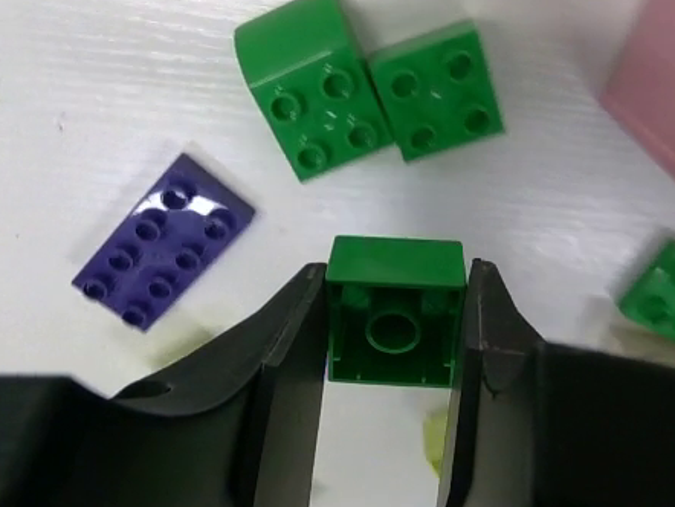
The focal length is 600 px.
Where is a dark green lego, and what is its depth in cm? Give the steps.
Position in the image: (393, 333)
Edge pixels: (390, 385), (398, 239)
Apparent size = √((398 − 390)² + (385 − 239)²) = 146 px
Actual size ≈ 3.5 cm
Distance = focal length × actual size / apparent size = 600 × 3.5 / 146 = 14.4 cm
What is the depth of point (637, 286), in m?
0.213
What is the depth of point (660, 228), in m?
0.208
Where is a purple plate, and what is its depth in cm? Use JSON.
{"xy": [164, 242], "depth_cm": 19.9}
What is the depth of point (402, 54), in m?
0.164
